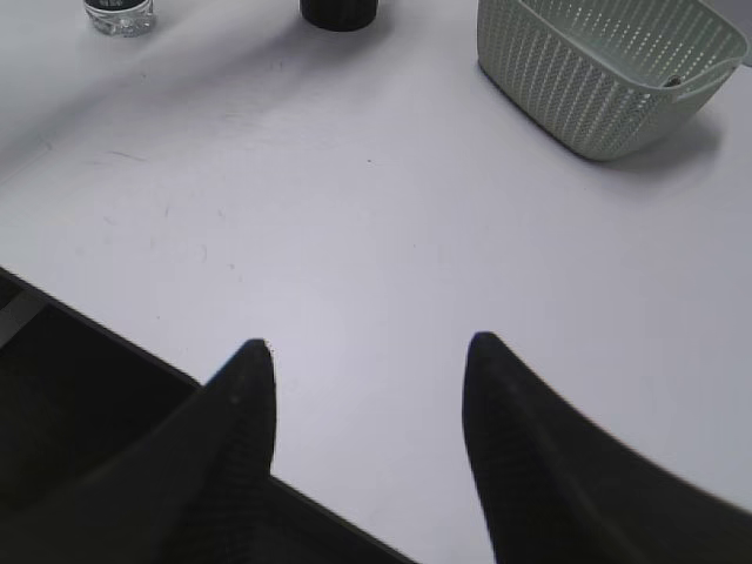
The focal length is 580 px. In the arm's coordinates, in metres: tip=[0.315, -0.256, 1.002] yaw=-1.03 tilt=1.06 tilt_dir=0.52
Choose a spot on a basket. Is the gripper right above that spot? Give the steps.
Basket: pixel (609, 73)
Where the gripper would land: (349, 563)
Error right in the picture: about 0.183 m
Error up in the picture: about 0.304 m
Picture right, in the arm's axes = (cos(yaw), sin(yaw)) = (cos(-1.03), sin(-1.03)) = (0.515, -0.857)
Picture up, in the arm's axes = (-sin(yaw), cos(yaw)) = (0.857, 0.515)
Move = error right * picture right + error up * picture up = 0.183 * (0.515, -0.857) + 0.304 * (0.857, 0.515) = (0.355, 0.000) m
New position = tip + move = (0.315, -0.256) + (0.355, 0.000) = (0.670, -0.256) m
Length of the move = sqrt(0.355^2 + 0.000^2) = 0.355 m
Lined up (within 0.02 m)? 0.355 >= 0.02, so no
